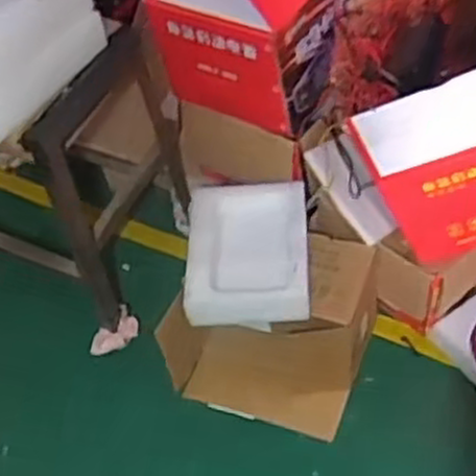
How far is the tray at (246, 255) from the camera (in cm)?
155.6
